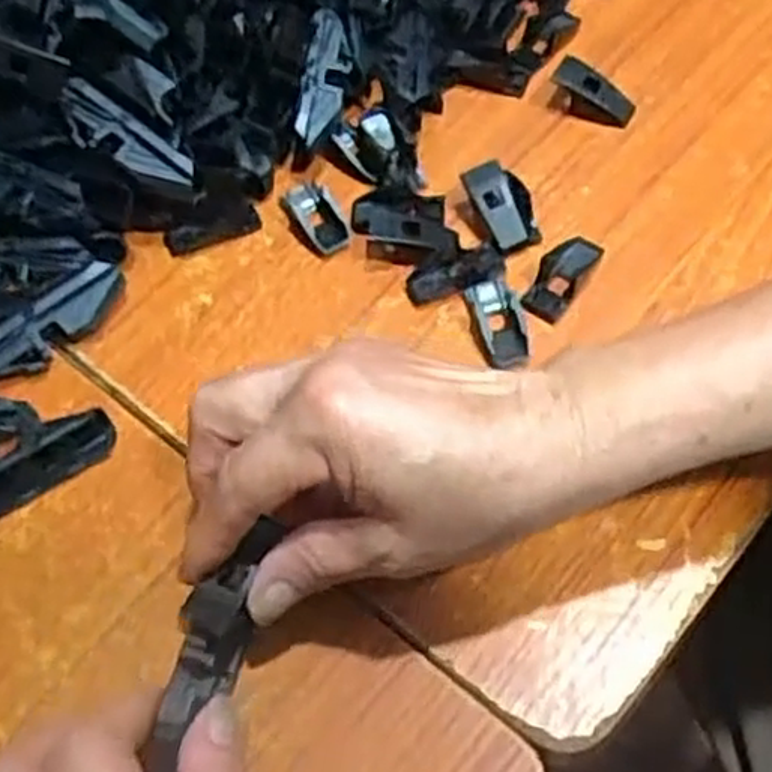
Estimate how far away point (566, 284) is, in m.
0.43
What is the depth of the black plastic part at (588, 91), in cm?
47.2
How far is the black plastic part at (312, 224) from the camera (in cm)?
45.3
